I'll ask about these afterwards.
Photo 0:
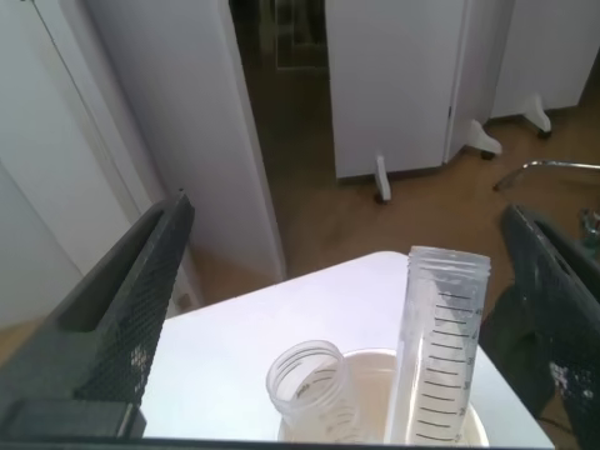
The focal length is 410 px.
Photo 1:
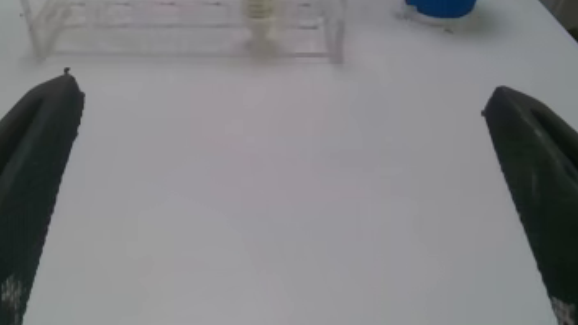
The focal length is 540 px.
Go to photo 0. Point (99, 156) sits 0.7 m from the camera.
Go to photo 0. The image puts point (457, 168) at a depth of 1.5 m.
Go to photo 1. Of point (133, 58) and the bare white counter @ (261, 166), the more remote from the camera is point (133, 58).
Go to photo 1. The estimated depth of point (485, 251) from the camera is 0.3 m.
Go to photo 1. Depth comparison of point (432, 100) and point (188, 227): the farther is point (432, 100).
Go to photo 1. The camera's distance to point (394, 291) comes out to 0.3 m.
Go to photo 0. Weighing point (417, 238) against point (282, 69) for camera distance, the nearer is point (417, 238).
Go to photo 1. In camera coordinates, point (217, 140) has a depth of 0.3 m.
